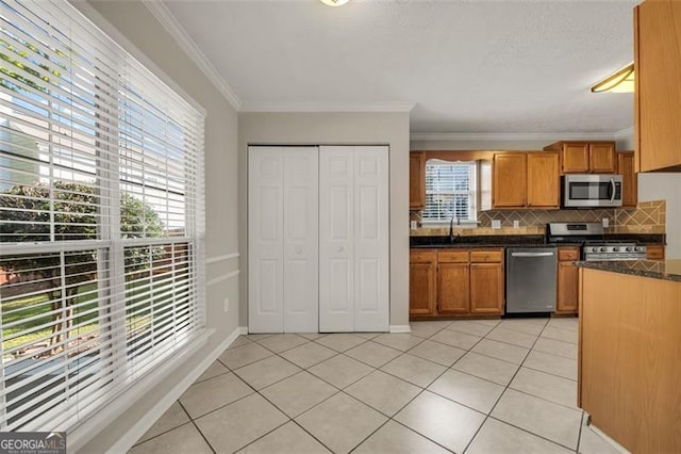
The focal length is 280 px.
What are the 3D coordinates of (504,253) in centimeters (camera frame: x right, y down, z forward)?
(207, 33, 348)

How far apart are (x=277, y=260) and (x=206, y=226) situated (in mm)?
915

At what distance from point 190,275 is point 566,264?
14.0 ft

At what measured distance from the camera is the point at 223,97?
103 inches

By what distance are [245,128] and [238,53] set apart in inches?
36.8

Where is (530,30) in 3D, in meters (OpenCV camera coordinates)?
(1.27, -1.31, 1.85)

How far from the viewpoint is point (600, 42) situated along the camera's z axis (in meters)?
1.96

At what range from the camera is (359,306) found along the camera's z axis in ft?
9.93

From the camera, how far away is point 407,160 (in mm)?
2994

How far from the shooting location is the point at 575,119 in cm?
349

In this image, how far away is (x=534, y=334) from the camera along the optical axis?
9.86 ft

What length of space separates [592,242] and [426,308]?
240 cm

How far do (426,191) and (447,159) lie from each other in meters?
0.51

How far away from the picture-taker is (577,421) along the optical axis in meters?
1.62

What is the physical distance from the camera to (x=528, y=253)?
11.4ft

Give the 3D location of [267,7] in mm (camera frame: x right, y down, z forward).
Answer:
(-434, -1303, 1648)

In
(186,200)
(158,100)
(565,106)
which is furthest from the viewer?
(565,106)

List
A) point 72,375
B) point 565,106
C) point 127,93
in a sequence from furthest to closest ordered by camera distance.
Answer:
point 565,106
point 127,93
point 72,375

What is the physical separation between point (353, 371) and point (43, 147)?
7.31 ft

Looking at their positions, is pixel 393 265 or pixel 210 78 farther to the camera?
pixel 393 265

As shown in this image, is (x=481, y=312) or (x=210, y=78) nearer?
(x=210, y=78)

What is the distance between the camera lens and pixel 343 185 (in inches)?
118
